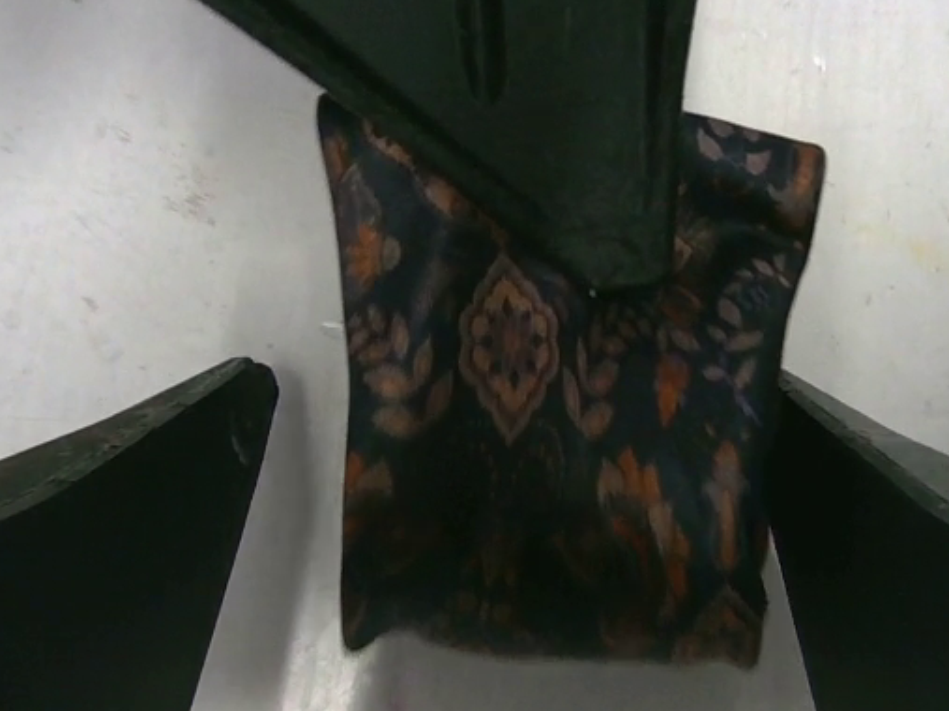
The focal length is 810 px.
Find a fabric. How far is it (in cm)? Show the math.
Pixel: (558, 425)
Endpoints: (350, 373), (779, 395)
Size in the image = sqrt((779 - 350)^2 + (395 - 373)^2) = 430 px
Actual size: about 5.7 cm
Distance from the camera = focal length * actual size / size in the image = 810 * 5.7 / 430 = 10.7 cm
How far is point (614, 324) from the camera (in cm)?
10.7
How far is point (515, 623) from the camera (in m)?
0.111
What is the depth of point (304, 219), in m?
0.168
